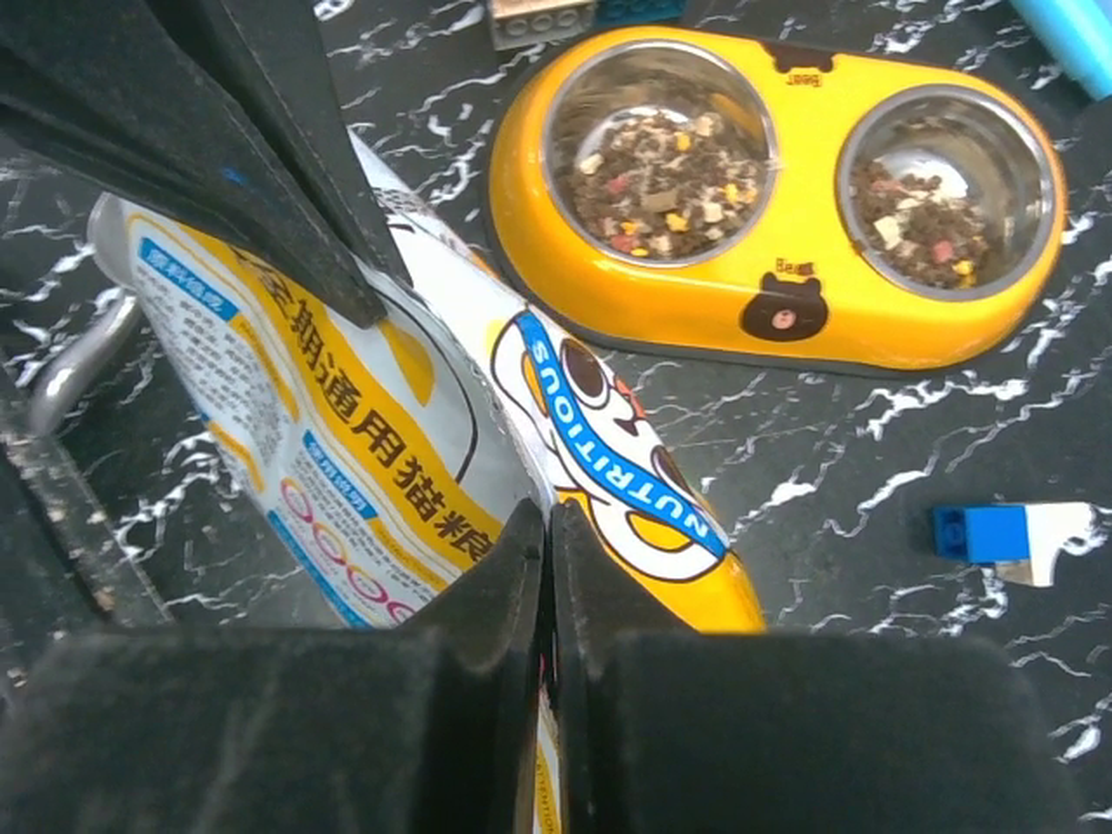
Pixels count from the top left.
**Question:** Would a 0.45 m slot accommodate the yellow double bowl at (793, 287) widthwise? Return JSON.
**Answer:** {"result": true}

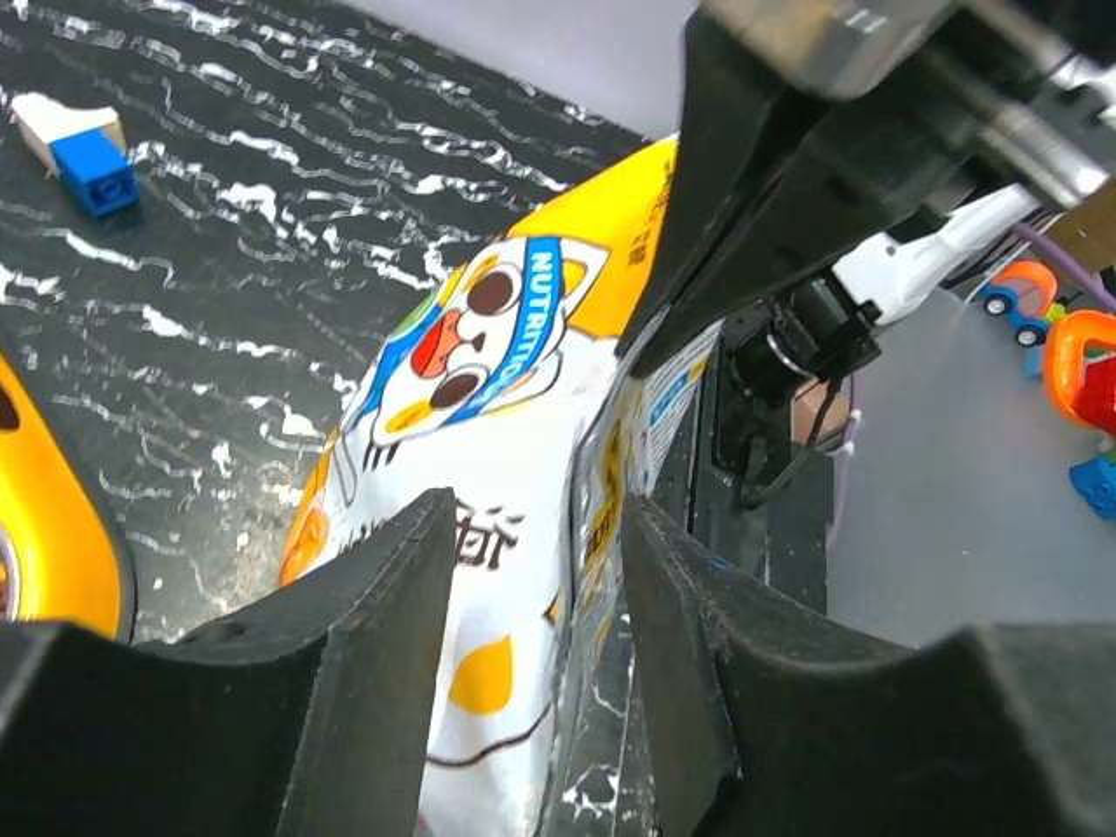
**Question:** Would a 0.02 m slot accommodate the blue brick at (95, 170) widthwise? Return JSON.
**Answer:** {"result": false}

